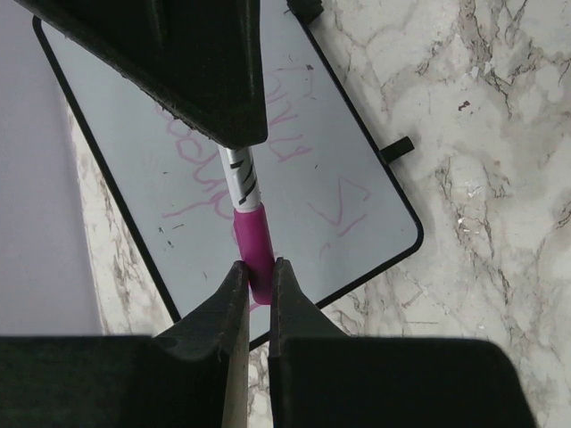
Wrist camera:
### Which one is farther, camera-wise: pixel (527, 90) or pixel (41, 215)?
Pixel (41, 215) lies farther out.

### Determine whether pixel (428, 280) is located at a distance greater than 20 cm from the camera.
Yes.

### Tell me the distance from the camera to pixel (258, 233).
Roughly 13.6 cm.

### Give the range difference of pixel (38, 194) relative to pixel (295, 134).
The gap is 30.3 cm.

### How far away from the viewer does pixel (550, 222) sit?
Roughly 29.2 cm.

### Judging from the image, how far is pixel (41, 215) from pixel (258, 233)?
Roughly 62.7 cm in a straight line.

